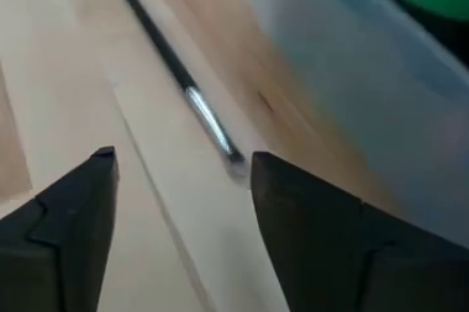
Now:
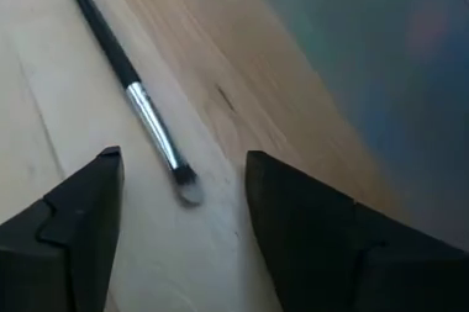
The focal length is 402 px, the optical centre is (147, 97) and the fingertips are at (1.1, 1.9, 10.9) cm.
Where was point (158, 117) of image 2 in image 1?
[213, 114]
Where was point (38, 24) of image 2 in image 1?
[117, 47]
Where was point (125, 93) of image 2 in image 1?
[185, 96]
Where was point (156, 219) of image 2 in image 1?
[213, 188]
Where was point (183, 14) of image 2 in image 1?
[229, 36]
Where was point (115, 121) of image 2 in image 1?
[179, 118]
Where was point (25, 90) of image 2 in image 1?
[110, 97]
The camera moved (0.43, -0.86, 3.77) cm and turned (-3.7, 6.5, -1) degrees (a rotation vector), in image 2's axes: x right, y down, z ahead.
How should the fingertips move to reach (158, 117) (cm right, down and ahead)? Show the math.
Match in image 1: (213, 114)
Lens distortion: small
With the camera's turn undone = (213, 114) rotated by (3.7, -6.5, 1) degrees = (167, 89)
Shift in y = 89 - 117 = -28 px
Pixels from centre = 89 - 97 = -8 px
Depth = (focal length * move down - pixels from centre * move ahead) / shift = (402 * (-0.86) - (-8) * 3.77) / (-28) = (-345.72 - (-30.16)) / (-28) = -315.56 / (-28) = 11.3 cm
Right of the camera = (x - centre x) * depth / focal length = (158 - 147) * 11.3 / 402 = 0.3 cm
Down from the camera = (y - centre y) * depth / focal length = (117 - 97) * 11.3 / 402 = 0.6 cm
From the fingertips = (right, down, depth) - fingertips = (0.3, 0.6, 11.3) - (1.1, 1.9, 10.9) = (-0.8, -1.3, 0.4) cm
Would closing now pinch that exact spot? maybe
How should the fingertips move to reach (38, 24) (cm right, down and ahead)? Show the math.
Match in image 1: (117, 47)
Lens distortion: small
With the camera's turn undone = (117, 47) rotated by (3.7, -6.5, 1) degrees = (71, 18)
Shift in x = 71 - 38 = 33 px
Pixels from centre = 71 - 147 = -76 px
Depth = (focal length * move right - pixels from centre * move ahead) / shift = (402 * 0.43 - (-76) * 3.77) / 33 = (172.86 - (-286.52)) / 33 = 459.38 / 33 = 13.9 cm
Right of the camera = (x - centre x) * depth / focal length = (38 - 147) * 13.9 / 402 = -3.8 cm
Down from the camera = (y - centre y) * depth / focal length = (24 - 97) * 13.9 / 402 = -2.5 cm
From the fingertips = (right, down, depth) - fingertips = (-3.8, -2.5, 13.9) - (1.1, 1.9, 10.9) = (-4.9, -4.4, 3.0) cm
Would closing now pinch that exact spot? no
